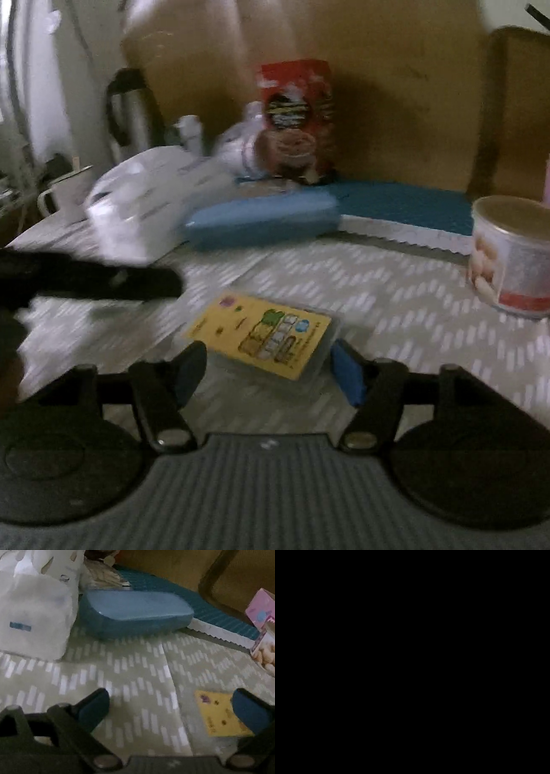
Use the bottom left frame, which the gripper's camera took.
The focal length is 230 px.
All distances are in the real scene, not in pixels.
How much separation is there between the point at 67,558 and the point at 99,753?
7.12 inches

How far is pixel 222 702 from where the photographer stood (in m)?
0.187

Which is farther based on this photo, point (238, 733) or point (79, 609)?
point (79, 609)

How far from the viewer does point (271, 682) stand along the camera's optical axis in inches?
10.77

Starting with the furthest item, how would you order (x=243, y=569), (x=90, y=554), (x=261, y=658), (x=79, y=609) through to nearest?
(x=243, y=569) > (x=90, y=554) > (x=261, y=658) > (x=79, y=609)

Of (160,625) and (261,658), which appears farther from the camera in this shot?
(261,658)

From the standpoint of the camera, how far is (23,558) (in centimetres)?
12.0

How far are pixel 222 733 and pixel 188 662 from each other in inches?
3.64

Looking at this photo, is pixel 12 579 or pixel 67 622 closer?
pixel 12 579

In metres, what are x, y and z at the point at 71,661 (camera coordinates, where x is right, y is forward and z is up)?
(-0.051, 0.174, 0.000)

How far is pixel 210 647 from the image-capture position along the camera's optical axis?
0.926 feet

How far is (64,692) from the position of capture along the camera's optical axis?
15.1 cm

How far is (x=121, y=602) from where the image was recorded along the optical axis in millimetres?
209

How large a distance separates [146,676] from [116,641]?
0.152 ft

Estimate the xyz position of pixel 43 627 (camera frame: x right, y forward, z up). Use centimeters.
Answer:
(-6.4, 14.4, 2.1)

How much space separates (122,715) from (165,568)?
420mm

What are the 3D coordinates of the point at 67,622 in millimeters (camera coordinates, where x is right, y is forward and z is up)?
(-47, 148, 25)

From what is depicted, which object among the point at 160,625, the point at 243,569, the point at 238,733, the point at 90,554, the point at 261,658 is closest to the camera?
the point at 238,733

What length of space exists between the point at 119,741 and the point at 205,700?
0.273 ft

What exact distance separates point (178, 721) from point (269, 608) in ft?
1.186

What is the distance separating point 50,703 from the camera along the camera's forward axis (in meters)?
0.139

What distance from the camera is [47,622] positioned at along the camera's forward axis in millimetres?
143

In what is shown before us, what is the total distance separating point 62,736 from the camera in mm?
76
